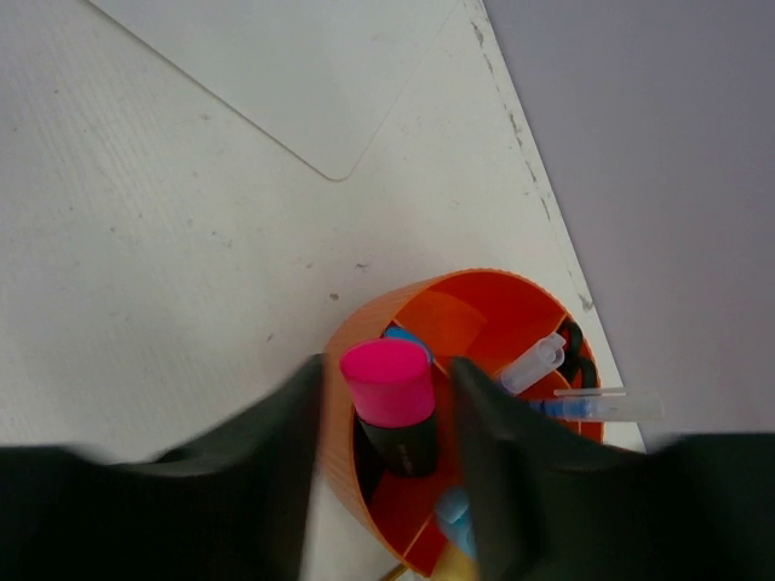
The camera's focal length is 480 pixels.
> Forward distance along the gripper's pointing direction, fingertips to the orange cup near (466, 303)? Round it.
11 centimeters
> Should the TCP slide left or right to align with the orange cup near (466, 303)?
right
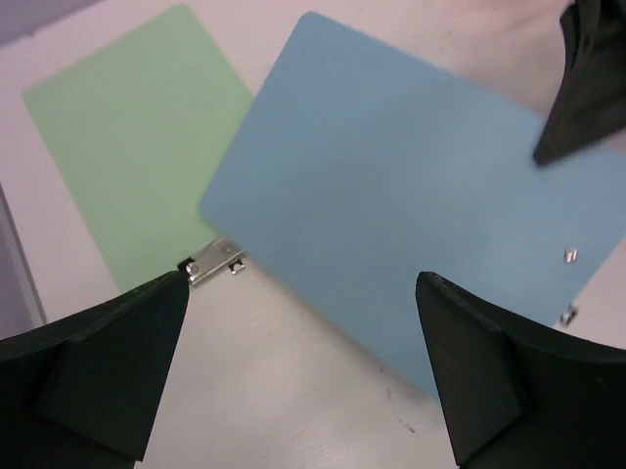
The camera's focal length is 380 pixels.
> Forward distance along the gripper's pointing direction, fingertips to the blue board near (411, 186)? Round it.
13 centimeters
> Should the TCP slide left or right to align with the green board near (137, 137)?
left
